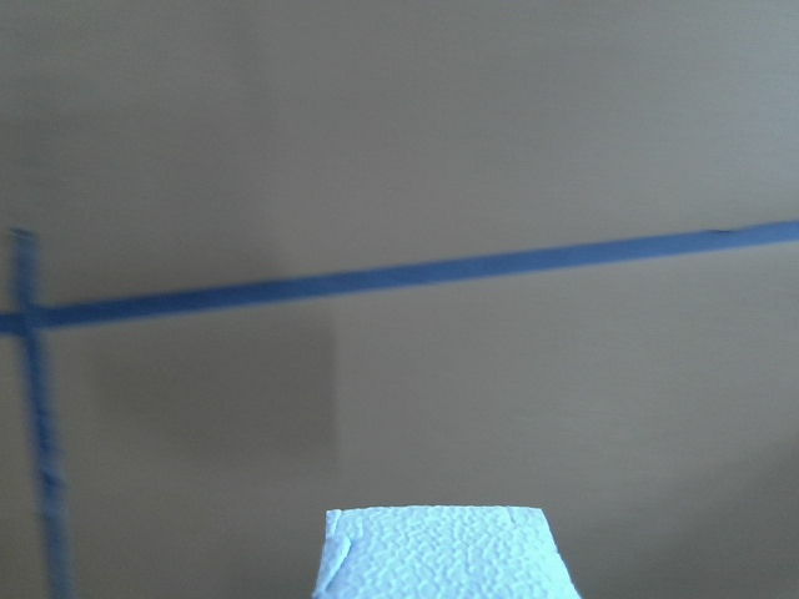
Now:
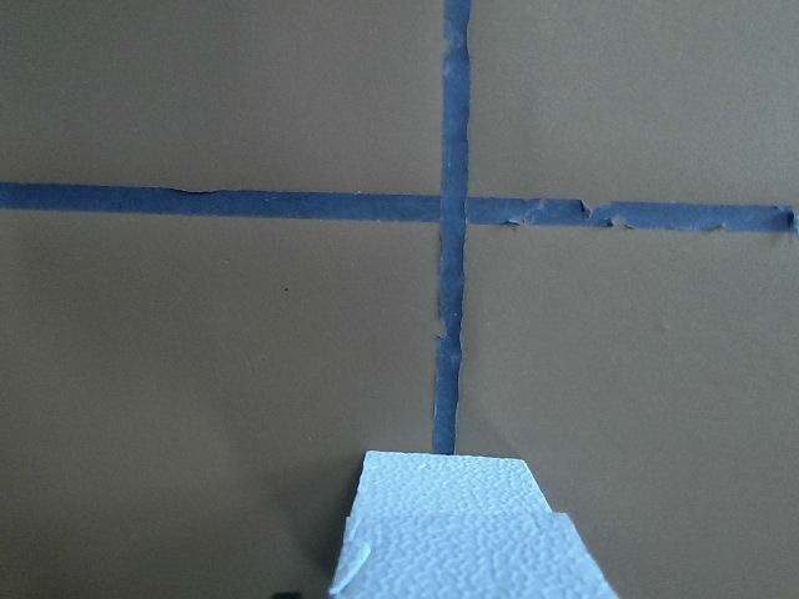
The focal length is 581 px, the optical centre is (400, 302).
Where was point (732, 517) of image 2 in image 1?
out of view
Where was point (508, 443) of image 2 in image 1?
out of view
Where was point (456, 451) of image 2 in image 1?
out of view
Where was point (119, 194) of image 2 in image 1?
[668, 241]
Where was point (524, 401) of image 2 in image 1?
out of view
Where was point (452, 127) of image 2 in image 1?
out of view
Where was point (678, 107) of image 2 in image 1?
out of view
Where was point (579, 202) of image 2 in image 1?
out of view
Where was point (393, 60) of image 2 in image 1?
out of view
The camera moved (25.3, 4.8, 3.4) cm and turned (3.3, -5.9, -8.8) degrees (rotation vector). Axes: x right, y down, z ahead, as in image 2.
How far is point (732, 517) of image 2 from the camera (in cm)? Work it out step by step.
In image 1: out of view, so can't triangulate
Depth by eye: about 21.8 cm
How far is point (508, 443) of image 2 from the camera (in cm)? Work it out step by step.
In image 1: out of view, so can't triangulate
Depth by eye: about 21.8 cm
